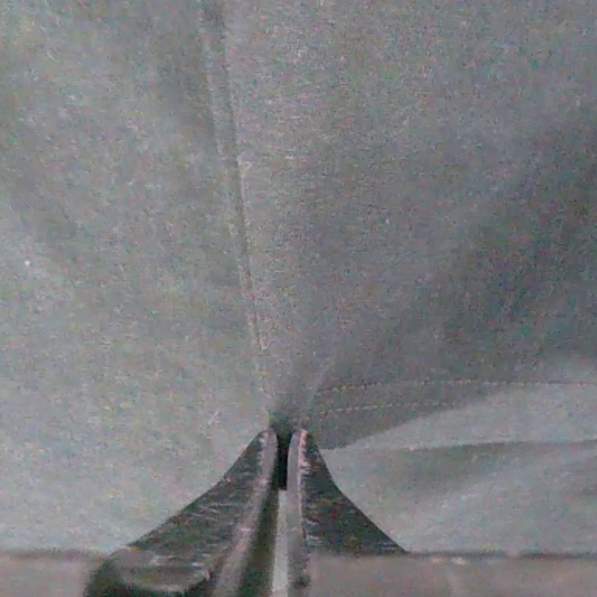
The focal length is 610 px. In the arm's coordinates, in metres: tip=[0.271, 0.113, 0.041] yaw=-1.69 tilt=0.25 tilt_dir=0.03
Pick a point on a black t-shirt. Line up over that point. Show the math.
Black t-shirt: pixel (109, 265)
Where the gripper would land: (292, 377)
Offset right in the image ≈ -0.046 m
Offset up in the image ≈ 0.034 m
Image right, in the arm's axes = (cos(yaw), sin(yaw)) = (cos(-1.69), sin(-1.69)) = (-0.119, -0.993)
Image up, in the arm's axes = (-sin(yaw), cos(yaw)) = (0.993, -0.119)
Move = offset right × image right + offset up × image up = -0.046 × (-0.119, -0.993) + 0.034 × (0.993, -0.119) = (0.039, 0.042) m
Goal = tip + move = (0.271, 0.113) + (0.039, 0.042) = (0.310, 0.155) m
Distance to move = √(0.039² + 0.042²) = 0.057 m
Lined up before the move (within 0.02 m)? 0.057 ≥ 0.02, so no
